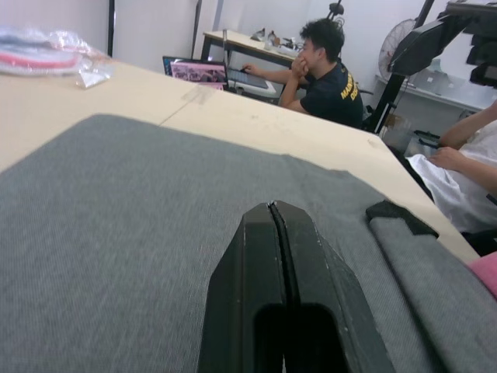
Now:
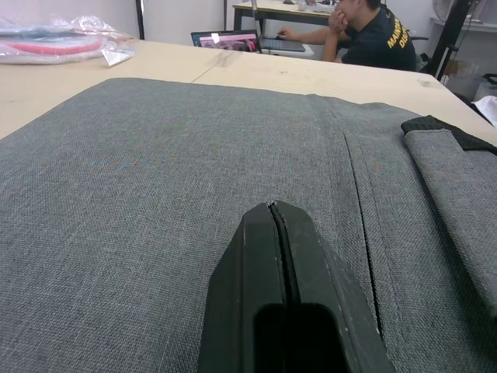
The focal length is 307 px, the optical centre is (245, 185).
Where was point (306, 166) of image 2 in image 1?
hidden
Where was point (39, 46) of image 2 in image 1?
[10, 55]
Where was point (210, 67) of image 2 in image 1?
[187, 103]
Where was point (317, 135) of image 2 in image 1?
hidden
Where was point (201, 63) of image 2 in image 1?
[177, 96]
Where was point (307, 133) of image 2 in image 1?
hidden
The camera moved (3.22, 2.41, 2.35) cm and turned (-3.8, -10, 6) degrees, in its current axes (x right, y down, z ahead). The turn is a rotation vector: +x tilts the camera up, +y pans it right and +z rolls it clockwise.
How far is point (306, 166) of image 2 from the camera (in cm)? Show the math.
Same point in image 1: hidden, so can't triangulate
Depth by eye ≈ 14.4 cm
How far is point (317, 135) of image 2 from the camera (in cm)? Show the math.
Same point in image 1: hidden, so can't triangulate
Depth by eye ≈ 17.6 cm
